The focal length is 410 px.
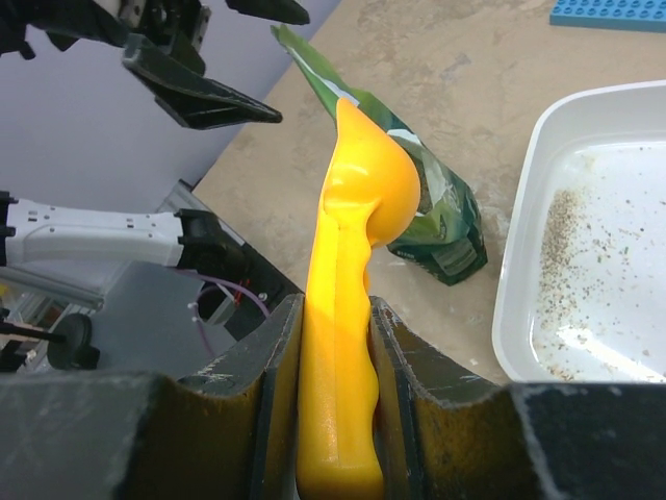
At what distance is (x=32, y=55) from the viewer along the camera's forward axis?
12.42 inches

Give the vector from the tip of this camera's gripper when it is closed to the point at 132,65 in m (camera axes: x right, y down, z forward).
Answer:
(-0.130, -0.138, 0.105)

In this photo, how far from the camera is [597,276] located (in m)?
0.464

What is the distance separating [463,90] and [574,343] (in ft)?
1.350

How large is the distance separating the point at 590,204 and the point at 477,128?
0.197 metres

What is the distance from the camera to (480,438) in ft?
0.145

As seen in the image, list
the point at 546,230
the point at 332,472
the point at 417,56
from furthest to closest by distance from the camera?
the point at 417,56 > the point at 546,230 > the point at 332,472

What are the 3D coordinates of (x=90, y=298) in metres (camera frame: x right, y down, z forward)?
(-0.513, 0.086, 0.828)

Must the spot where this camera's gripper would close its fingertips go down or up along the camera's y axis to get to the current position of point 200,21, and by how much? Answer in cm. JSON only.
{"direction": "up", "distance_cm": 21.7}

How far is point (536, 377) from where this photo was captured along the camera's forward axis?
438 mm

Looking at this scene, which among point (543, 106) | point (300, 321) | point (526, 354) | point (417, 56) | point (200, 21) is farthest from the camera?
point (417, 56)

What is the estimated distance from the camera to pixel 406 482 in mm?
73

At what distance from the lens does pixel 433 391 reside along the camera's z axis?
0.227 ft

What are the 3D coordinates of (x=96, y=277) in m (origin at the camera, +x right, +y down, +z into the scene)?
(-0.503, 0.044, 0.833)

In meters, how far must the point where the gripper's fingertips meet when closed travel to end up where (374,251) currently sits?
0.462

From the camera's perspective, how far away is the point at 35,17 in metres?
0.304

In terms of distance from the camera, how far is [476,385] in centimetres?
7.2

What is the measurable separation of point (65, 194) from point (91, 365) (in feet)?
1.044

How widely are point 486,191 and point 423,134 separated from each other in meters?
0.148

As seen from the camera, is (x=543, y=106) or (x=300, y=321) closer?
(x=300, y=321)

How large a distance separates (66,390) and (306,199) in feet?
2.229

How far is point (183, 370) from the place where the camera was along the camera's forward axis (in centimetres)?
67.8

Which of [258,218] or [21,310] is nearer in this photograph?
[258,218]

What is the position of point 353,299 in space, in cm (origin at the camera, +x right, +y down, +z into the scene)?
(0.4, 1.3, 12.9)

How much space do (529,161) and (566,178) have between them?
9.0 cm

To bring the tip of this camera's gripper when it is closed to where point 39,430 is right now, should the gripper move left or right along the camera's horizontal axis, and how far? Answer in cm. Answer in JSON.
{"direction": "left", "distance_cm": 2.2}

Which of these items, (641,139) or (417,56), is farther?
(417,56)
